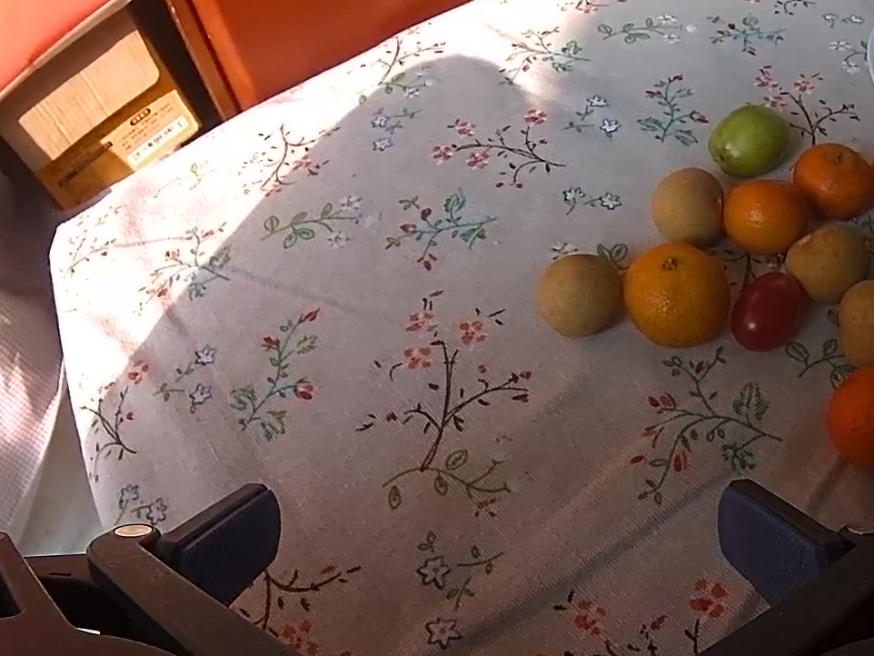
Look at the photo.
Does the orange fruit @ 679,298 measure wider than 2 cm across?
yes
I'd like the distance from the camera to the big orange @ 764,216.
approx. 21.7 cm
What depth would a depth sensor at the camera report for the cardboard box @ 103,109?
approx. 40.0 cm
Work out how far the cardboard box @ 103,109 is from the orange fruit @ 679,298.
approx. 41.4 cm
